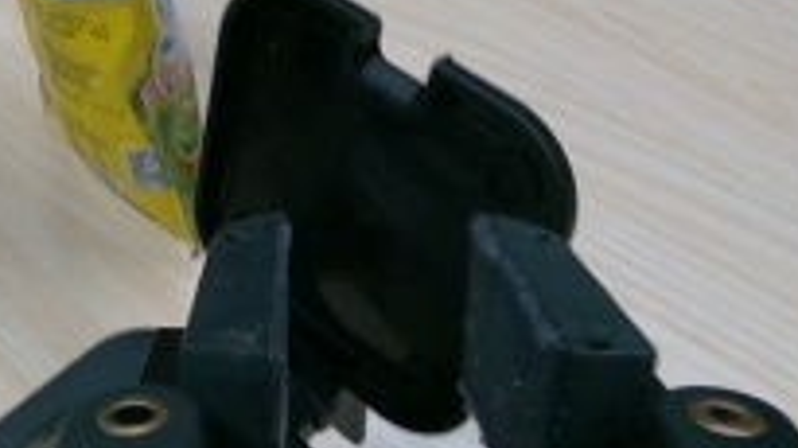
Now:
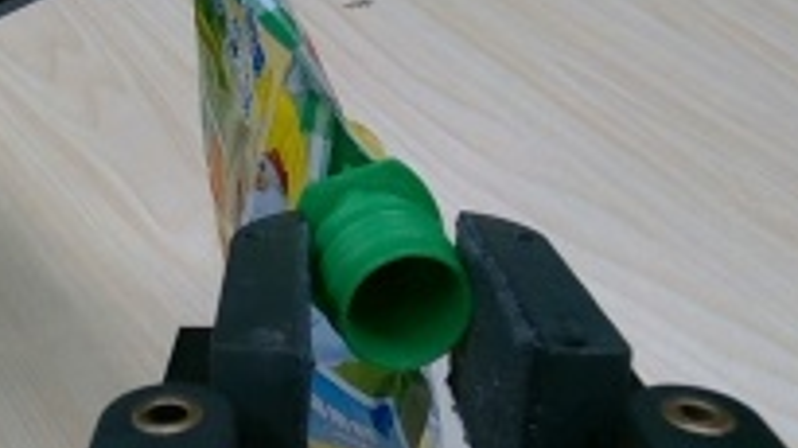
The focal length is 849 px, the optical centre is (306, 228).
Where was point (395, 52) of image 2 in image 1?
out of view
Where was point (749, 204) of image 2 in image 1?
out of view
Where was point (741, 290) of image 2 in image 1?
[452, 15]
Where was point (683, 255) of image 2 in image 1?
out of view
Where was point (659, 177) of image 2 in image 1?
out of view
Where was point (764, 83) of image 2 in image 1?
out of view
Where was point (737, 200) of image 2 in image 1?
out of view
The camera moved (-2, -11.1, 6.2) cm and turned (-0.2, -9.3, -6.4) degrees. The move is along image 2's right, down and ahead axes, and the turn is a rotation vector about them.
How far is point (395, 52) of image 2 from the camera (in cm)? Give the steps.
In image 1: out of view, so can't triangulate
Estimated depth ≈ 39.8 cm
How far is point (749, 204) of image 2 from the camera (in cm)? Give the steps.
In image 1: out of view, so can't triangulate
Estimated depth ≈ 33.6 cm
